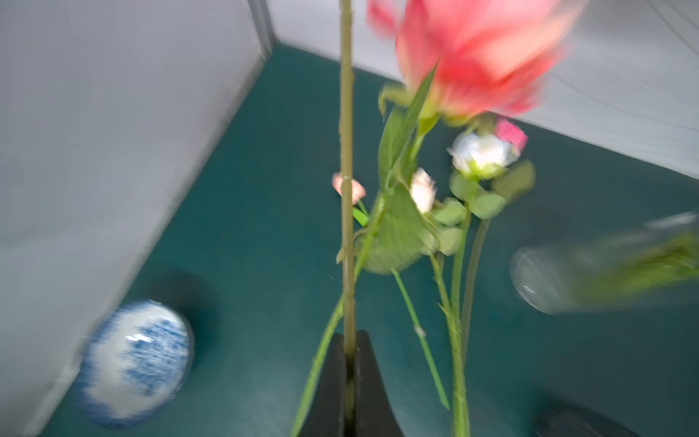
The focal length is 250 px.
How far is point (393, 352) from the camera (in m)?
0.328
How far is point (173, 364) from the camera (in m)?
0.305
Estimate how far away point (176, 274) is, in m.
0.353
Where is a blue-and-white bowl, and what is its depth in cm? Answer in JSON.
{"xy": [137, 360], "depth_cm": 30.0}
